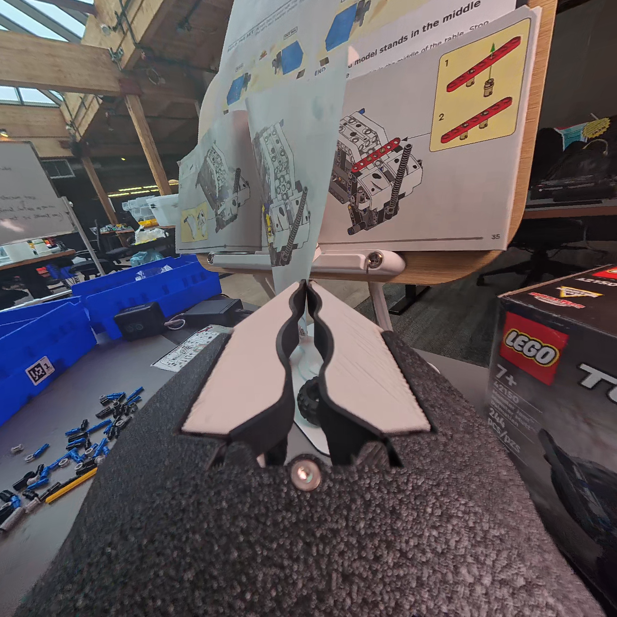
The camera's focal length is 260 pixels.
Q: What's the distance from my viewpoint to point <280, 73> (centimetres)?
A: 24.5
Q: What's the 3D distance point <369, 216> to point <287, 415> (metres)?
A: 0.161
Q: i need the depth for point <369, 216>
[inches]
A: 7.5
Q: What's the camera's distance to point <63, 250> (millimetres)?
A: 2303
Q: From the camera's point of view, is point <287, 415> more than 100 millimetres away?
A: No.
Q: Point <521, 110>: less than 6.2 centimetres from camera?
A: No.
